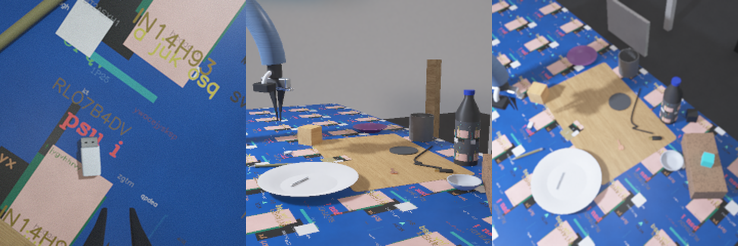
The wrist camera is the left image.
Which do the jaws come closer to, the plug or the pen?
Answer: closer: the plug
